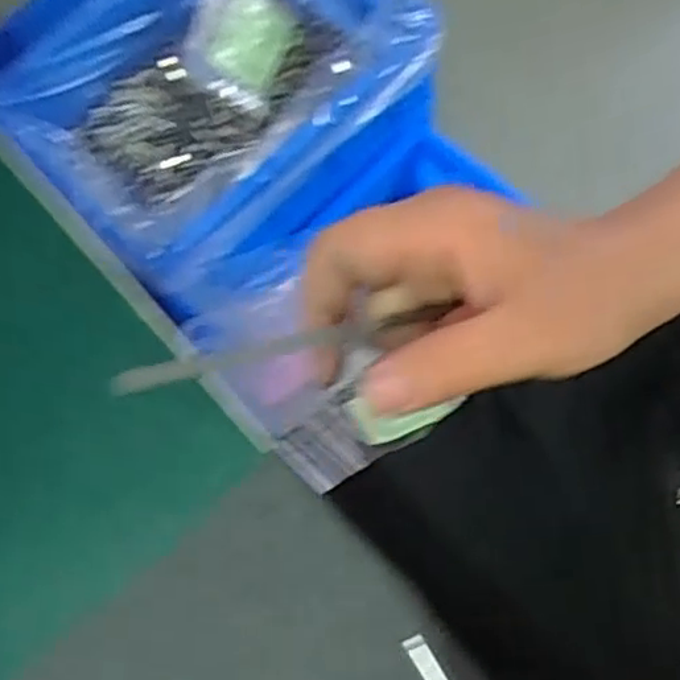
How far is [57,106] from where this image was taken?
2.934 feet

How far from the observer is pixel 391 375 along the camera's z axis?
0.230m

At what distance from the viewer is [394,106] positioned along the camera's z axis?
842 mm

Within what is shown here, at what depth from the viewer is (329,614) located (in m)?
0.209

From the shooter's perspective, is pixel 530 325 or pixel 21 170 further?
pixel 21 170

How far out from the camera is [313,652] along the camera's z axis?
0.204 meters

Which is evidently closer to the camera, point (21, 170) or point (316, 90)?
point (21, 170)

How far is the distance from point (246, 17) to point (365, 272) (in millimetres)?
733

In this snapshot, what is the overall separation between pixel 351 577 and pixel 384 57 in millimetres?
706

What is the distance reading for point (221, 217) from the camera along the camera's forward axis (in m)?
0.776

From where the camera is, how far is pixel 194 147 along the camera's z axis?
35.56 inches

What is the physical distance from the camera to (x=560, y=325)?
0.745 ft

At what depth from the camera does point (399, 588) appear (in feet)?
0.691

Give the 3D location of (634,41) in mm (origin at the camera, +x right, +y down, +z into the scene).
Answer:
(513, -510, 1432)

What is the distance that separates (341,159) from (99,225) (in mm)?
247

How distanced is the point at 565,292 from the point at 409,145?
27.41 inches

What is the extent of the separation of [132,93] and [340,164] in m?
0.258

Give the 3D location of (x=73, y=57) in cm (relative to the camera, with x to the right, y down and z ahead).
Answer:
(-27.9, -29.3, 89.9)

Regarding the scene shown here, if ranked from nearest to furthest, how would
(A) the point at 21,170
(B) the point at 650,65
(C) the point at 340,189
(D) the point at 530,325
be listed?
(D) the point at 530,325
(A) the point at 21,170
(C) the point at 340,189
(B) the point at 650,65

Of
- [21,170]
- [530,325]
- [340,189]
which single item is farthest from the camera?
[340,189]

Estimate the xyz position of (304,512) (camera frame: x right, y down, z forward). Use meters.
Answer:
(-0.010, 0.049, 0.222)

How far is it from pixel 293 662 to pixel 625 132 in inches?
61.76

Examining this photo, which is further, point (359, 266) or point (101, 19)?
point (101, 19)
